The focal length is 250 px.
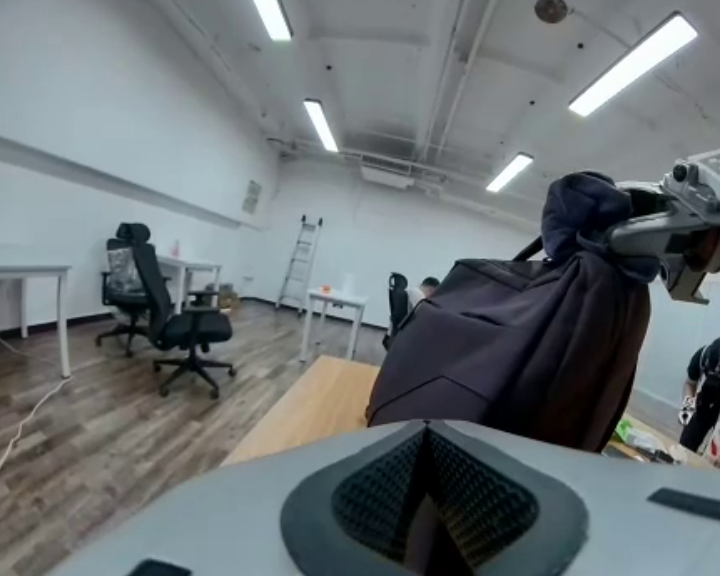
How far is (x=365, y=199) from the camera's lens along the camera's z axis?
4889mm

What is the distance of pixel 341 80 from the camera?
115.12 inches

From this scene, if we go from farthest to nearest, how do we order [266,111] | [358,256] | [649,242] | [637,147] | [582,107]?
[358,256] → [266,111] → [637,147] → [582,107] → [649,242]

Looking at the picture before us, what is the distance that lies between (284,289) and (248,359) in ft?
8.530

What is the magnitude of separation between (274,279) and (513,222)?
4.925 metres

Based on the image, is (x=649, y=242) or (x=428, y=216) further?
(x=428, y=216)

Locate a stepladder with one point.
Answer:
(298, 259)

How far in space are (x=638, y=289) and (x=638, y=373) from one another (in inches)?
248.49

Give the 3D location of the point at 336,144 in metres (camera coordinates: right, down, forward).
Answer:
(-0.423, -2.151, 3.617)

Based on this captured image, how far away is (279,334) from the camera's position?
139.40 inches

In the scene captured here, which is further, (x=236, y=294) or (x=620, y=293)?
(x=236, y=294)

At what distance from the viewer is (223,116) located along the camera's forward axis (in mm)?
3193

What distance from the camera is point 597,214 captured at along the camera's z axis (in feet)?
0.500

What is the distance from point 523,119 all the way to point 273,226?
478.0cm

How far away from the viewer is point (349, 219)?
4.929 m

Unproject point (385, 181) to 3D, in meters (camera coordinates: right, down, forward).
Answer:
(0.408, -1.997, 4.540)

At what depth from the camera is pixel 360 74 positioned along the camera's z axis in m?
2.736

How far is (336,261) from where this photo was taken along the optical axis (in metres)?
4.946
